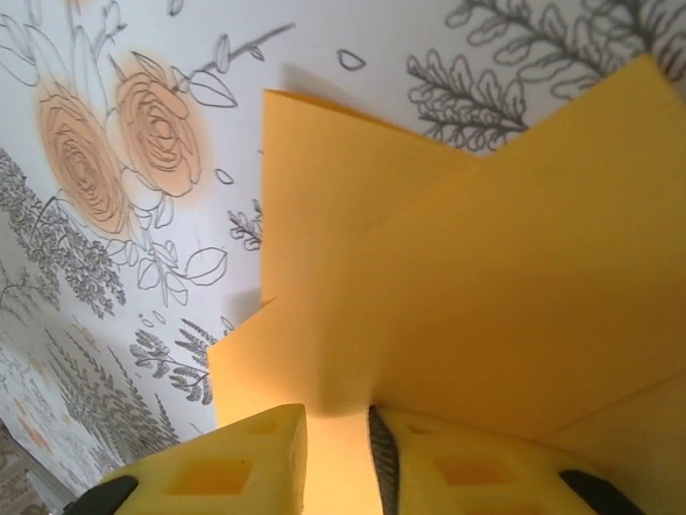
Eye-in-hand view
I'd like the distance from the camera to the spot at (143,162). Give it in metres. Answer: That's 0.102 metres.
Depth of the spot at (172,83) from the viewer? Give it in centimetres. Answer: Estimated at 8.4 centimetres.
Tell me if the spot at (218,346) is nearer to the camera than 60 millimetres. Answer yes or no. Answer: no
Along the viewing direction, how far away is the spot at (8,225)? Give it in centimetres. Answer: It's roughly 18.4 centimetres from the lens.
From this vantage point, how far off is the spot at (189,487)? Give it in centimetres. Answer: Close to 6.5 centimetres.
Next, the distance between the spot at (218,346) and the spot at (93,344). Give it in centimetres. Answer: Estimated: 10.2 centimetres.
